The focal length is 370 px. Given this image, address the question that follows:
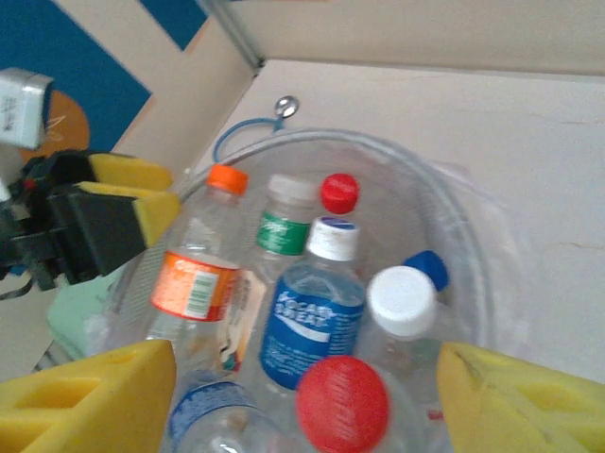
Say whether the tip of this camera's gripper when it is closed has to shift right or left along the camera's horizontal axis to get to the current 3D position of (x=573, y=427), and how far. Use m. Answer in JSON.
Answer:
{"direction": "right", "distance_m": 0.041}

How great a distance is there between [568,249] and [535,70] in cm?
29.4

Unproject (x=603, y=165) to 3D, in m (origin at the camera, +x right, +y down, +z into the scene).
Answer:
(0.357, -0.072, 0.433)

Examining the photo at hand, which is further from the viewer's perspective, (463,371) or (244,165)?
(244,165)

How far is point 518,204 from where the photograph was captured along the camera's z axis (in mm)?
456

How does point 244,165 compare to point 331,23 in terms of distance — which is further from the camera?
point 331,23

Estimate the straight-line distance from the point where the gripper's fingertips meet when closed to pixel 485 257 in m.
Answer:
0.129

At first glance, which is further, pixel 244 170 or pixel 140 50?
pixel 140 50

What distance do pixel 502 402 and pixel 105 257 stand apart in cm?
23.6

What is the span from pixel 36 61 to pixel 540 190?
74.6 centimetres

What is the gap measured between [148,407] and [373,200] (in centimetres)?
23.0

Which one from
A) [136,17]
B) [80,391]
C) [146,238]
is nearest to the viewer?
[80,391]

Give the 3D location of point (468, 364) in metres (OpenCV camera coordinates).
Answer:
(0.035, 0.029, 0.078)

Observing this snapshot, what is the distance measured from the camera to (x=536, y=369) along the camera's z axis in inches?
2.97

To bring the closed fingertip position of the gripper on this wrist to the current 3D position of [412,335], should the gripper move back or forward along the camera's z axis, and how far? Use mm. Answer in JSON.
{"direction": "forward", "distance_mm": 86}

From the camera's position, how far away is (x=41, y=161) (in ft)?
0.887

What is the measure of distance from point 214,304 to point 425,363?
15.5cm

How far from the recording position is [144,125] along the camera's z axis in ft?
2.415

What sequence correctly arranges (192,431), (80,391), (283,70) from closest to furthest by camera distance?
(80,391) → (192,431) → (283,70)

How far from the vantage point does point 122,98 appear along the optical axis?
2.258ft

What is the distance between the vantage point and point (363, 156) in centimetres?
25.7

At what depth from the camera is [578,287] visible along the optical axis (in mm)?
391

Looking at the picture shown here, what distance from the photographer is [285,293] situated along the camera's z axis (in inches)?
9.57

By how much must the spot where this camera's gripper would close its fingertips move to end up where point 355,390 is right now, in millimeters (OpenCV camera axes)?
(16, 17, 20)

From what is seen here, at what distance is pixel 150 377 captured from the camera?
3.21 inches

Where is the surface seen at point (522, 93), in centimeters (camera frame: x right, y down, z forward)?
(31.3, -18.8, 52.0)

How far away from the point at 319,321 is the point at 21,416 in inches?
7.30
